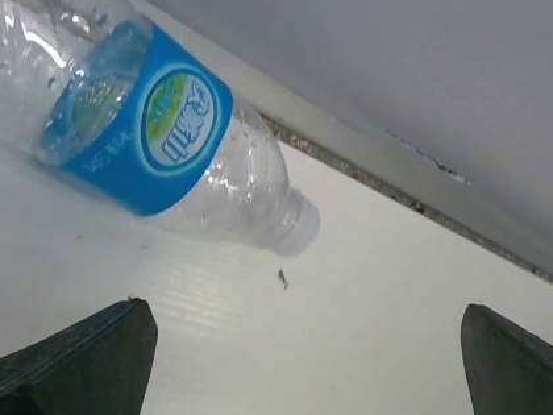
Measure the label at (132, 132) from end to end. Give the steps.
True span ≈ 5.7 cm
Edge pixels: (97, 188), (185, 52)
Apparent span = √((185 − 97)² + (188 − 52)²) = 162 px
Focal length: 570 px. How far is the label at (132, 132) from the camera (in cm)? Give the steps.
Depth = focal length × true span / apparent span = 570 × 5.7 / 162 = 20.1 cm
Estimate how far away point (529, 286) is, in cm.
55.5
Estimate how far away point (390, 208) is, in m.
0.386
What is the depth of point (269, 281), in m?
0.313
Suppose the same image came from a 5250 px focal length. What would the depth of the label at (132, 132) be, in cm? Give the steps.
Depth = focal length × true span / apparent span = 5250 × 5.7 / 162 = 184.7 cm
